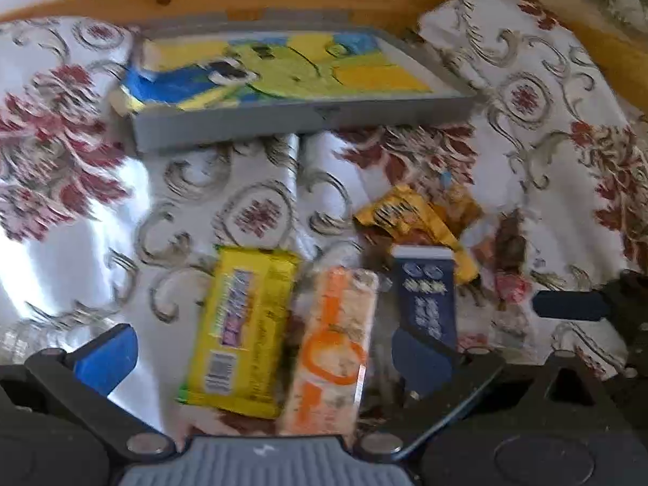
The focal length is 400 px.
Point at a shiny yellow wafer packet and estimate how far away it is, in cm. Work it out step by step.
Position in the image: (242, 327)
Endpoints: (201, 320), (283, 337)
Apparent size = sqrt((283 - 201)^2 + (337 - 320)^2) = 84 px
Actual size: about 5.1 cm
Depth = focal length * actual size / apparent size = 400 * 5.1 / 84 = 24.3 cm
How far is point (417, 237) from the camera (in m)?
0.282
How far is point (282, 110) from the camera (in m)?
0.328
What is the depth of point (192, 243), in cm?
28.4
